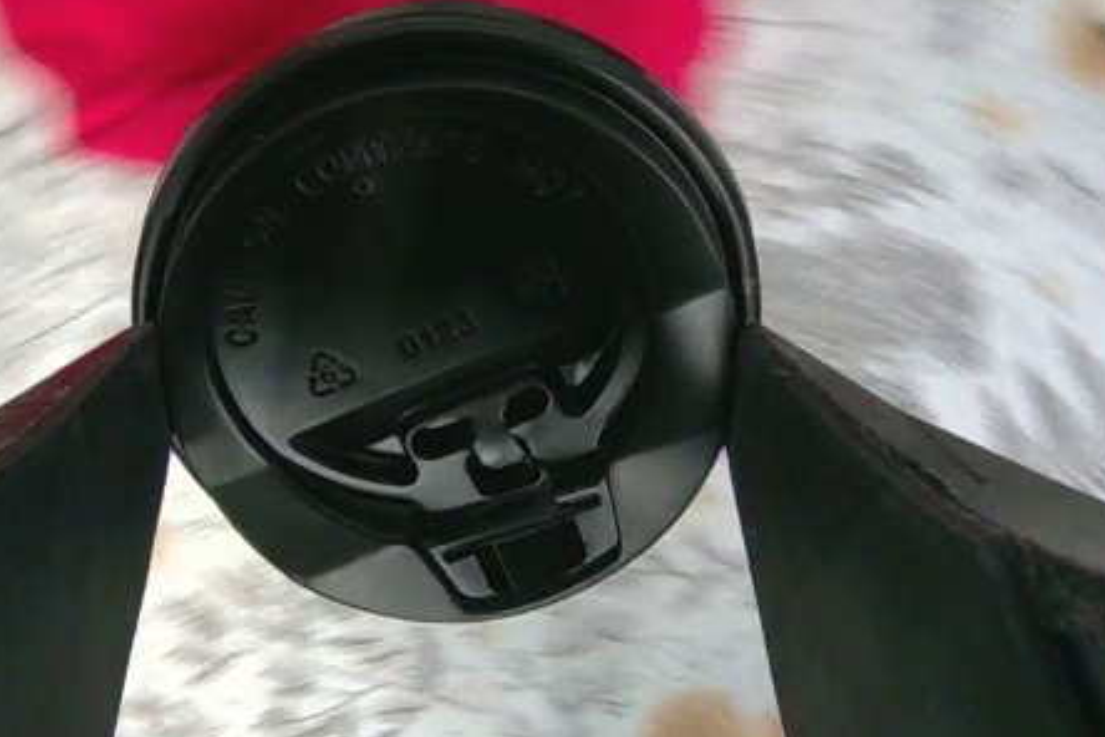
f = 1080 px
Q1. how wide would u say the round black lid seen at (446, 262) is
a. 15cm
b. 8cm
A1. b

